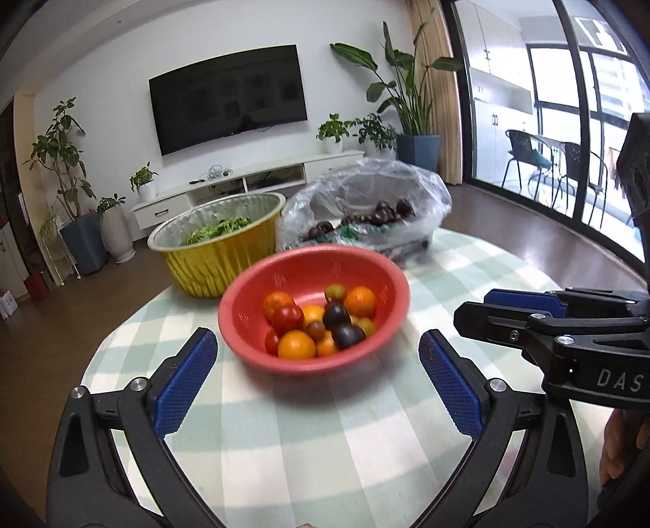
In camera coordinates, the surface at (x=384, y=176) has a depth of 0.401 meters.
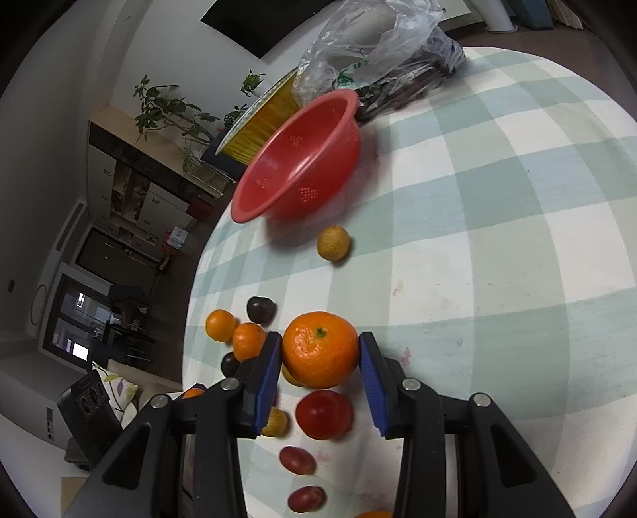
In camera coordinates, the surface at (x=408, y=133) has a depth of 0.200 meters.
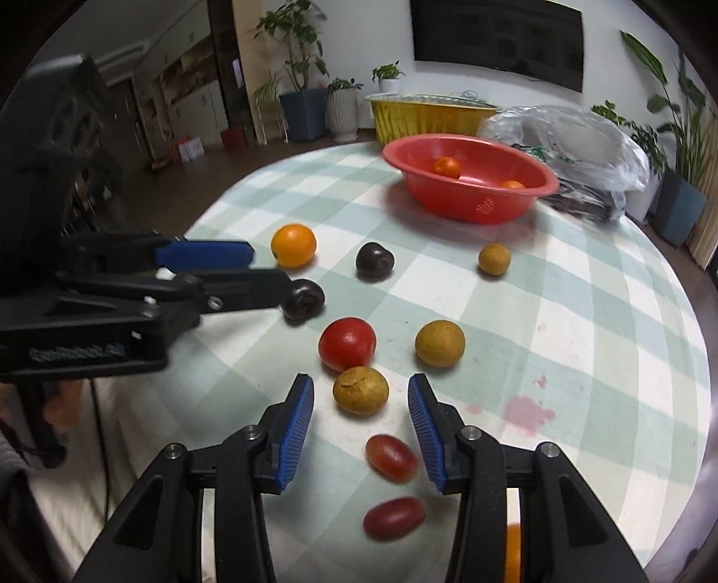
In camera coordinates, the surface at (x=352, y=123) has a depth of 2.013 meters.
